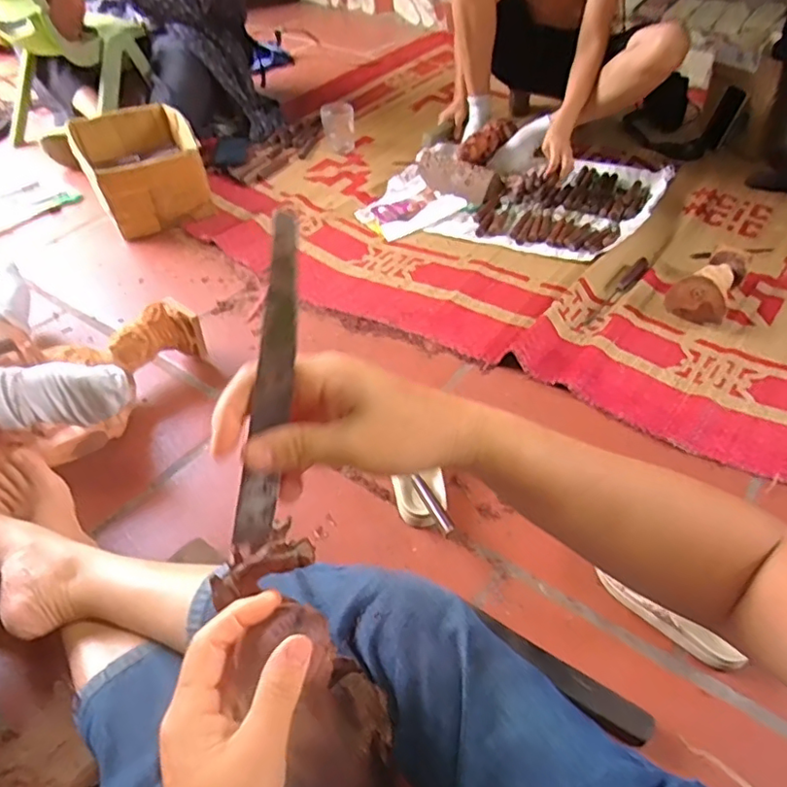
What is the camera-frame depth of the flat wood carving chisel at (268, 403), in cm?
28.5
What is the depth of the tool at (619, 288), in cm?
121.5
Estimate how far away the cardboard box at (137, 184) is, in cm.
138.0
